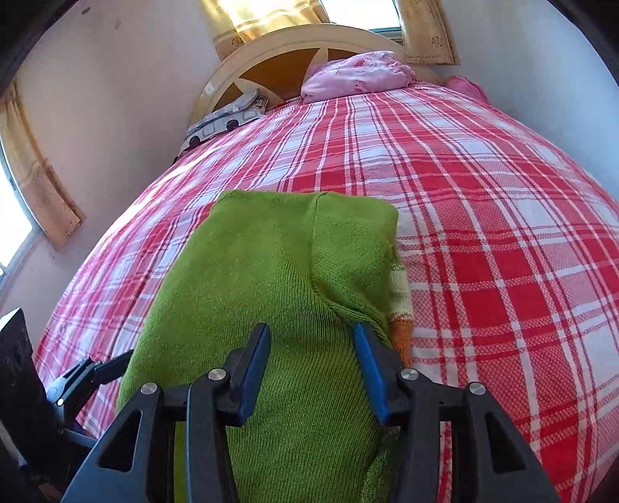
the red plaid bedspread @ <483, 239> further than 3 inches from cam Yes.
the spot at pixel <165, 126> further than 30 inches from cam Yes.
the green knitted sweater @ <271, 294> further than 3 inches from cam Yes.
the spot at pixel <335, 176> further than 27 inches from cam No.
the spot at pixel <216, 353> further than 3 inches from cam Yes.
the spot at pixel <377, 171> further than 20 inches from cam No.
